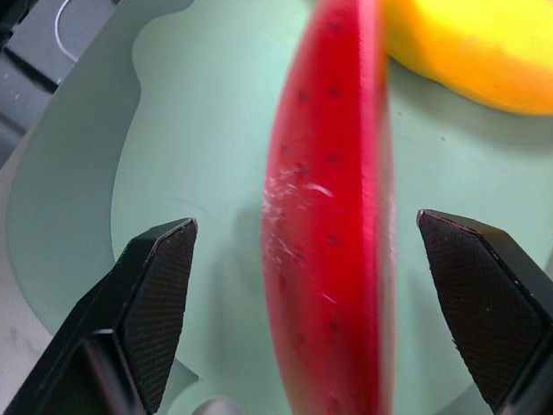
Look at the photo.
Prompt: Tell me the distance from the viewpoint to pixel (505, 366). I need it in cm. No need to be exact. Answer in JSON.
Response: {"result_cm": 7}

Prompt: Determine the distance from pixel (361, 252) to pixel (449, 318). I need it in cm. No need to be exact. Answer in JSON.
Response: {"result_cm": 4}

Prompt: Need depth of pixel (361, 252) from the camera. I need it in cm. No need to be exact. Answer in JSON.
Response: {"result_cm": 7}

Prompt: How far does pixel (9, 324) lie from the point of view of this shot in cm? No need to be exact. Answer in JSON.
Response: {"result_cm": 11}

